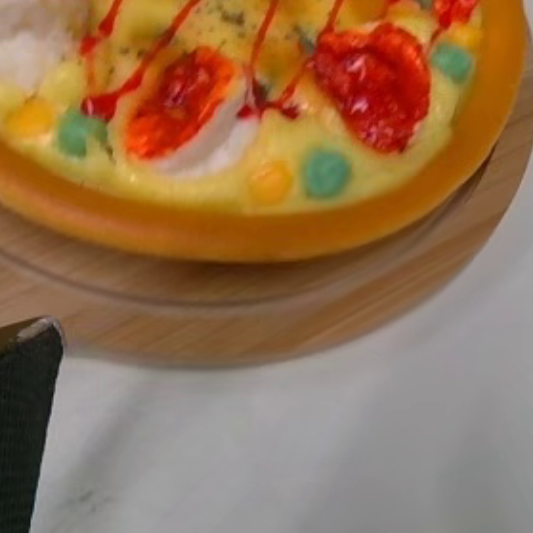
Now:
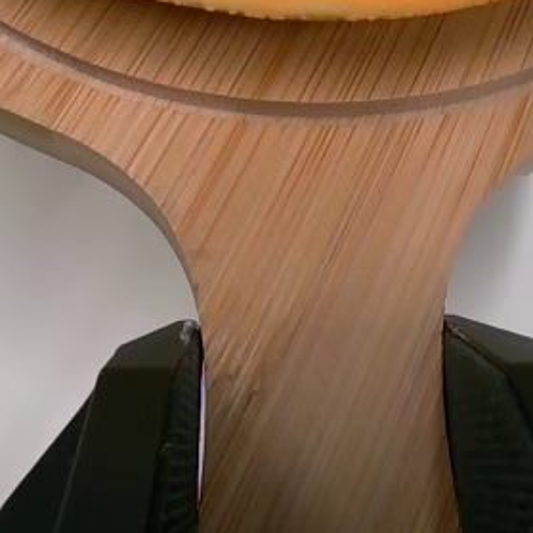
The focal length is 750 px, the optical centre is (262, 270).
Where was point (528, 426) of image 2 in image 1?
on the gripper
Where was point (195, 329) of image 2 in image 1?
on the gripper
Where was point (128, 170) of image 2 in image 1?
moved
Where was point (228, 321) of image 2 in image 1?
moved
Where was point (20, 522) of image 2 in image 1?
on the gripper
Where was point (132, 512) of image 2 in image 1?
on the gripper
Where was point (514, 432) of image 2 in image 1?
on the gripper
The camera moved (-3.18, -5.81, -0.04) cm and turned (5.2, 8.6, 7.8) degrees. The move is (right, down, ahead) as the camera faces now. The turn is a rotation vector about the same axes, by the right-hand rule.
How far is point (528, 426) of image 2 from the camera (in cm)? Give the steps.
In image 1: it moves with the camera, so can't triangulate
Depth ≈ 7.0 cm
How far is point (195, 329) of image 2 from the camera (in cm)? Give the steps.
In image 1: it moves with the camera, so can't triangulate
Depth ≈ 9.6 cm
